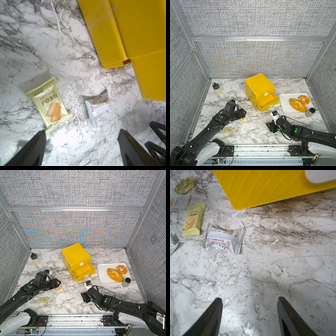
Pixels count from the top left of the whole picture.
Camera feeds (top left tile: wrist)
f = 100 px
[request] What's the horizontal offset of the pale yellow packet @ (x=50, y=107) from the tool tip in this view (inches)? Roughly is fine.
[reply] 2 inches to the left, roughly.
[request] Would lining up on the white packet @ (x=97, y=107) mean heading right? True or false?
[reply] true
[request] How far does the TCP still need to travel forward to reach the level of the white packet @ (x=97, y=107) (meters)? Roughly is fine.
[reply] Estimated 0.10 meters.
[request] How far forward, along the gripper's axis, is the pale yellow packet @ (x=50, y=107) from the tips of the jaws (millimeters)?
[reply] About 69 millimeters along the axis.
